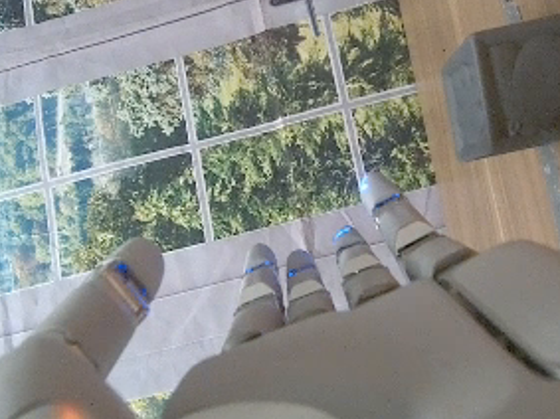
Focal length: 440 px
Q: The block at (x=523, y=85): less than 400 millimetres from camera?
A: Yep
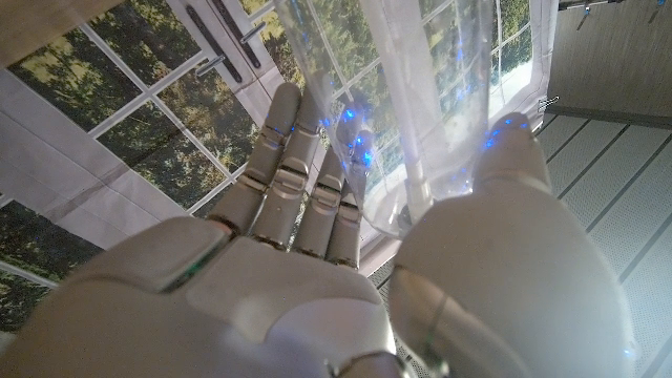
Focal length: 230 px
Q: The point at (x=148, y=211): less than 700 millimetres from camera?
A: Yep
